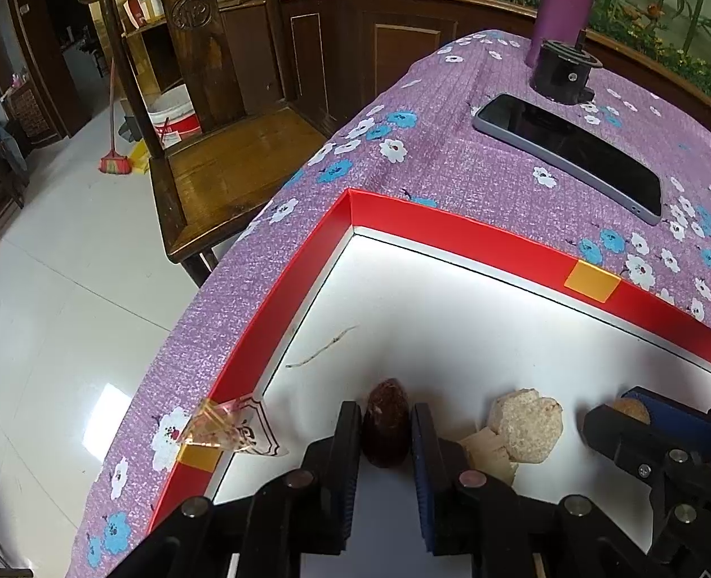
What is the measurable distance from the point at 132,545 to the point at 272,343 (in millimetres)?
109

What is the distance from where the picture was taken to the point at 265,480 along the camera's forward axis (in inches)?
4.44

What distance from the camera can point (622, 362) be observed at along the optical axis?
5.06 inches

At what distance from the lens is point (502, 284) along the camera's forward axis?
0.509ft

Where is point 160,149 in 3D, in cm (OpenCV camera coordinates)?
(-47.7, -34.7, 70.3)

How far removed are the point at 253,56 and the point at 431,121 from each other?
0.689 metres

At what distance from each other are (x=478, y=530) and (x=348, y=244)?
0.454ft

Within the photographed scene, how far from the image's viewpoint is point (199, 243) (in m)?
0.554

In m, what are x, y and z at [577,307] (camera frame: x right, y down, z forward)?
(0.108, 0.007, 0.145)

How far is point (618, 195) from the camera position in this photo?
0.624 feet

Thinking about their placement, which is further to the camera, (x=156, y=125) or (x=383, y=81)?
(x=156, y=125)

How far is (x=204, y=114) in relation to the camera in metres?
0.704

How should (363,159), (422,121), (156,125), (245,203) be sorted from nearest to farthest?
(363,159) < (422,121) < (245,203) < (156,125)

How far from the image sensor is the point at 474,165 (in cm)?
21.2

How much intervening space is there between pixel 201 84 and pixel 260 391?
79.5 cm

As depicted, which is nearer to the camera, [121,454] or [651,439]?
[651,439]

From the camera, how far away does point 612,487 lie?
0.098 metres
